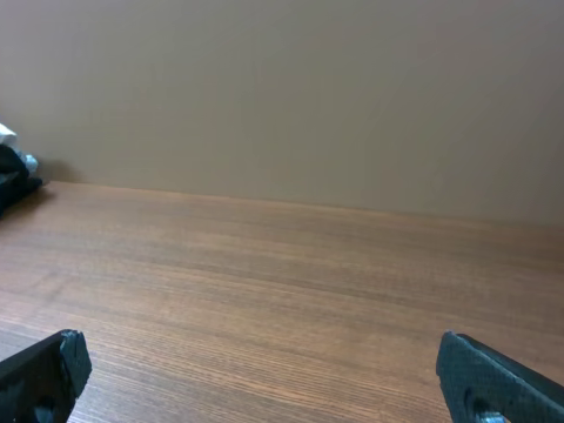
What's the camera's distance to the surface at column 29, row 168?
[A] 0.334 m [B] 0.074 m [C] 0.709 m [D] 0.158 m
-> [C] 0.709 m
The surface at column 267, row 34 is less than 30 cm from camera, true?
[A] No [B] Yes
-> [A] No
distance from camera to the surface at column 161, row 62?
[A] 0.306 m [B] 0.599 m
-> [B] 0.599 m
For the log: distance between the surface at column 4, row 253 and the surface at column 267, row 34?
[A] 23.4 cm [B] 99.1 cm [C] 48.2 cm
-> [C] 48.2 cm
